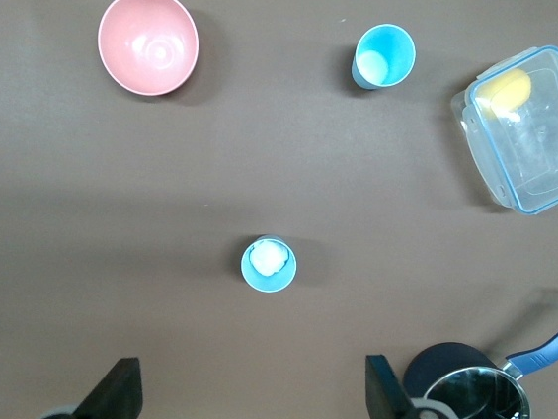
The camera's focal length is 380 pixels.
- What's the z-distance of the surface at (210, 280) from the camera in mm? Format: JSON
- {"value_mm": 613}
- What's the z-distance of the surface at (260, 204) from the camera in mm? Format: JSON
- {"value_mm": 597}
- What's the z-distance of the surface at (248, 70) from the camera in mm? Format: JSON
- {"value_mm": 569}
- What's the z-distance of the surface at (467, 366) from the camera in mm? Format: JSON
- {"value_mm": 558}
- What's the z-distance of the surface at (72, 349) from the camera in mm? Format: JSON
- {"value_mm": 631}
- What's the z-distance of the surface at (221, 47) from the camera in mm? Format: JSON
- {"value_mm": 565}
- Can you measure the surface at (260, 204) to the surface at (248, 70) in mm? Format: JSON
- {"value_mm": 199}
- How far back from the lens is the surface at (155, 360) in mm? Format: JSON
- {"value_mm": 633}
